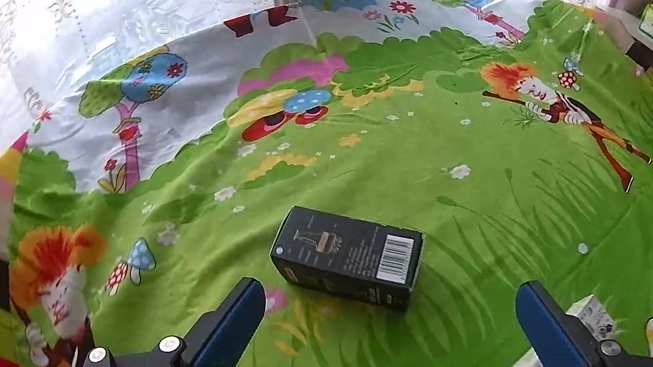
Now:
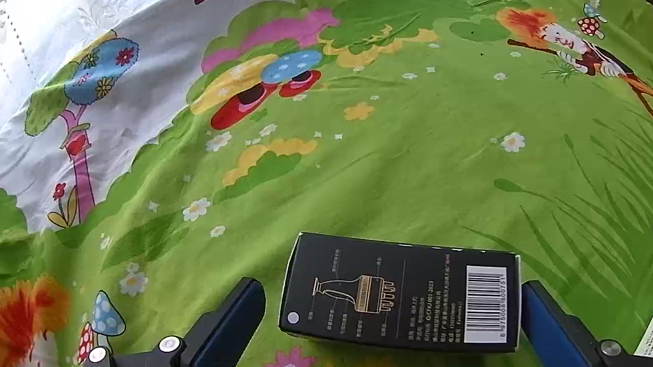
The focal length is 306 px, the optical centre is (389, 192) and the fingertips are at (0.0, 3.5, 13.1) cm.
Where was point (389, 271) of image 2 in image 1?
[340, 232]
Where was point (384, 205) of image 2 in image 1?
[353, 204]
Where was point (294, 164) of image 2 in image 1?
[298, 172]
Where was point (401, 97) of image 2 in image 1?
[381, 133]
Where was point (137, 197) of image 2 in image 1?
[179, 180]
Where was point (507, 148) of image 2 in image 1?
[453, 175]
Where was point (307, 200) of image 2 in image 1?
[303, 195]
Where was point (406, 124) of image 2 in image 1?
[381, 152]
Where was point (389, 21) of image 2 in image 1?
[388, 71]
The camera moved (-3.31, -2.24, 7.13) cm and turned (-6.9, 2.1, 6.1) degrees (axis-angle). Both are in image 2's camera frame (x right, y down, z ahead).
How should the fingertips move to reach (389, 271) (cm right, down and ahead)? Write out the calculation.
In image 1: (340, 232)
Lens distortion: small
With the camera's turn undone = (340, 232) rotated by (6.9, -2.1, -6.1) degrees = (332, 201)
Shift in y = 201 - 271 = -70 px
Pixels from centre = 201 - 192 = 9 px
Depth = (focal length * move down - pixels from centre * move ahead) / shift = (306 * (-2.24) - 9 * 7.13) / (-70) = (-685.44 - 64.17) / (-70) = -749.61 / (-70) = 10.7 cm
Right of the camera = (x - centre x) * depth / focal length = (389 - 389) * 10.7 / 306 = 0.0 cm
Down from the camera = (y - centre y) * depth / focal length = (271 - 192) * 10.7 / 306 = 2.8 cm
Offset = (right, down, depth) - fingertips = (0.0, 2.8, 10.7) - (0.0, 3.5, 13.1) = (0.0, -0.7, -2.4) cm
Is that point where the fingertips would close? maybe
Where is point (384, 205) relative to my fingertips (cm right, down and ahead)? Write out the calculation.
In image 1: (353, 204)
Lens distortion: small
With the camera's turn undone = (353, 204) rotated by (6.9, -2.1, -6.1) degrees = (341, 172)
Shift in x = 341 - 384 = -43 px
Pixels from centre = 341 - 389 = -48 px
Depth = (focal length * move right - pixels from centre * move ahead) / shift = (306 * (-3.31) - (-48) * 7.13) / (-43) = (-1012.86 - (-342.24)) / (-43) = -670.62 / (-43) = 15.6 cm
Right of the camera = (x - centre x) * depth / focal length = (384 - 389) * 15.6 / 306 = -0.3 cm
Down from the camera = (y - centre y) * depth / focal length = (205 - 192) * 15.6 / 306 = 0.7 cm
Offset = (right, down, depth) - fingertips = (-0.3, 0.7, 15.6) - (0.0, 3.5, 13.1) = (-0.3, -2.8, 2.5) cm
Is that point where the fingertips would close? no
